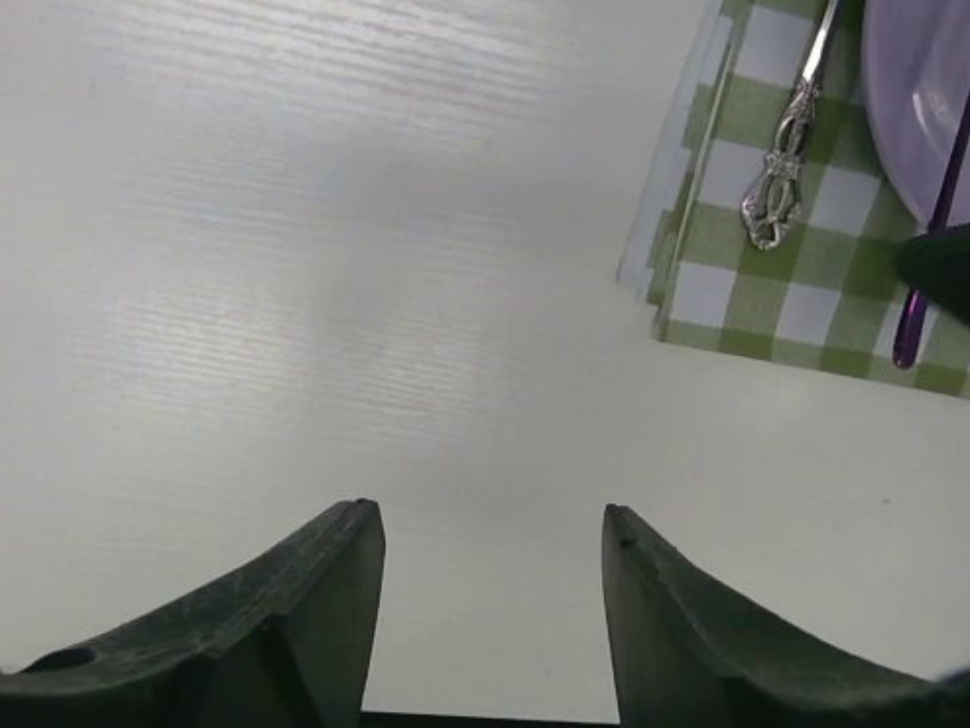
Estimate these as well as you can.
Projected onto the approach axis, the distance from the fingertips to the ornate handle at [799, 111] comes to 205 millimetres.
The left/right gap between the gripper fingers and the ornate handle at [799, 111] measures 114 millimetres to the right.
